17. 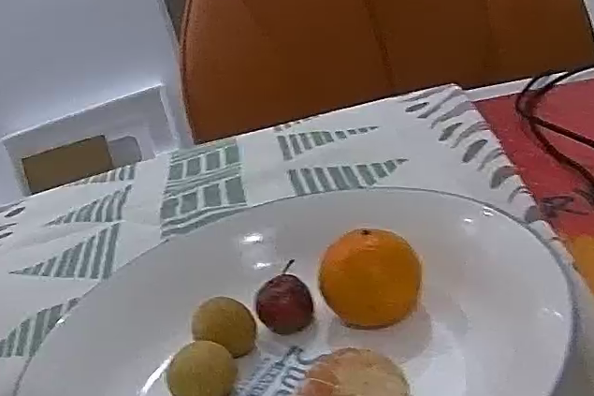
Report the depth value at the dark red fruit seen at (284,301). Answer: around 28.7 cm
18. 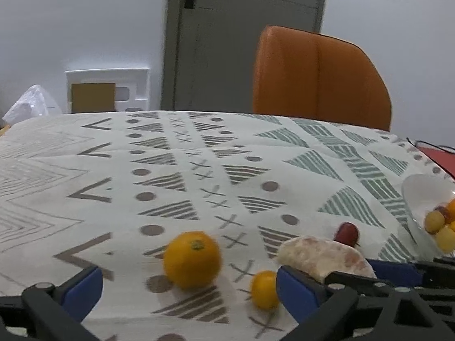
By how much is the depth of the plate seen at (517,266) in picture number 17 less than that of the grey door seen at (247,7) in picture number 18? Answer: 113.8 cm
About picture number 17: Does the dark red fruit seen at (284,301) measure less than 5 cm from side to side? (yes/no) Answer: yes
